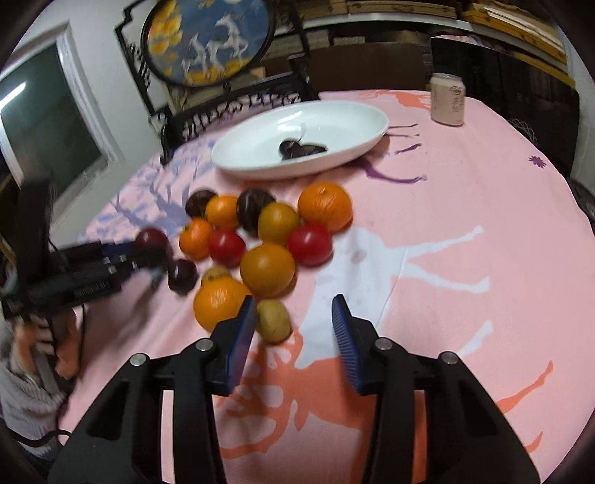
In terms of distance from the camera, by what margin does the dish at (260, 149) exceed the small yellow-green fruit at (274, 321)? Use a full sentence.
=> Depth-wise, the dish at (260, 149) exceeds the small yellow-green fruit at (274, 321) by 20.7 cm.
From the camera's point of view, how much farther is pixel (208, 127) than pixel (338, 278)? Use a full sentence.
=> Pixel (208, 127) is more remote from the camera than pixel (338, 278) by 33.2 cm.
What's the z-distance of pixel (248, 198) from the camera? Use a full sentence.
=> Relative to the camera, pixel (248, 198) sits at a depth of 19.0 cm.
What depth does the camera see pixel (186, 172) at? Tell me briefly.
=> The distance between the lens and pixel (186, 172) is 36.4 cm.
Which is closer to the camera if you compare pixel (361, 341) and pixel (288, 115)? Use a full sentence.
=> When pixel (361, 341) and pixel (288, 115) are compared by distance to the camera, the closer is pixel (361, 341).
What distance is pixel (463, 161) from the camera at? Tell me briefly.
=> In camera coordinates, pixel (463, 161) has a depth of 21.3 cm.
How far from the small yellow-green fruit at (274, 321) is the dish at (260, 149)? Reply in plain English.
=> Straight-line distance, the dish at (260, 149) to the small yellow-green fruit at (274, 321): 28.6 cm.
